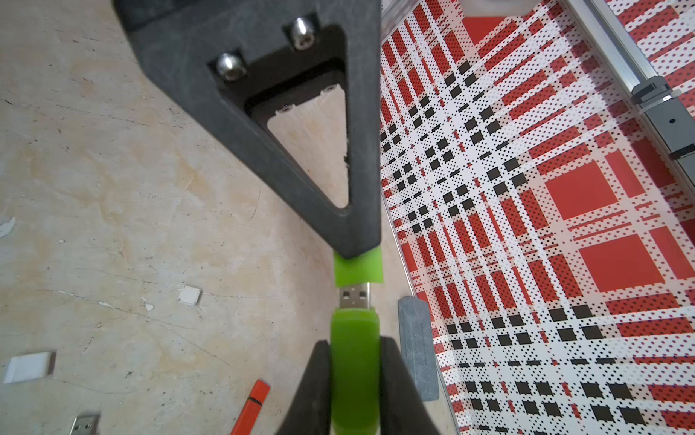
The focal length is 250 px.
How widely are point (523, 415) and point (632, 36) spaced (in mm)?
608

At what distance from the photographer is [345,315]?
93 millimetres

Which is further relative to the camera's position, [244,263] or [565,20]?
[565,20]

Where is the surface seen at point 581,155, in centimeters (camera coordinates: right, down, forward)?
(38.2, -9.4, 40.4)

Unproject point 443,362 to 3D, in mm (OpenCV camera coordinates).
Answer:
(217, 304, 565)

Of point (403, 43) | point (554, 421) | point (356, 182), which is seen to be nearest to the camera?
point (356, 182)

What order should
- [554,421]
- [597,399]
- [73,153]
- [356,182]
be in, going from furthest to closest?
[554,421]
[597,399]
[73,153]
[356,182]

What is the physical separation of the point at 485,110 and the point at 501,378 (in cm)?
49.8

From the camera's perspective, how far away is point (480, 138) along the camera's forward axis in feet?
1.69

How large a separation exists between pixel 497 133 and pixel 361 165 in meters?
0.52

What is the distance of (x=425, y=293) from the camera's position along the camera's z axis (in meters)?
0.61

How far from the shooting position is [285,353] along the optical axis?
1.068 feet

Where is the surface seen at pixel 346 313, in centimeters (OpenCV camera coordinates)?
(0.0, 3.3, 9.3)

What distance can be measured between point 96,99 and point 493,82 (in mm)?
620

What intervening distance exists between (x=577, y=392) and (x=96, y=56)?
0.82 m

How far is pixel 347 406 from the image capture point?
92 millimetres

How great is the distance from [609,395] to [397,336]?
0.33 meters

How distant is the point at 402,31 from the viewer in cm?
64.2

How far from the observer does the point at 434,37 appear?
0.58m

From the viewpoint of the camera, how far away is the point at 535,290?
451 mm

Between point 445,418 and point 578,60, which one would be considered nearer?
point 578,60

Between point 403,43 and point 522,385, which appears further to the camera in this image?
point 403,43

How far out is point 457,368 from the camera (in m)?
0.55
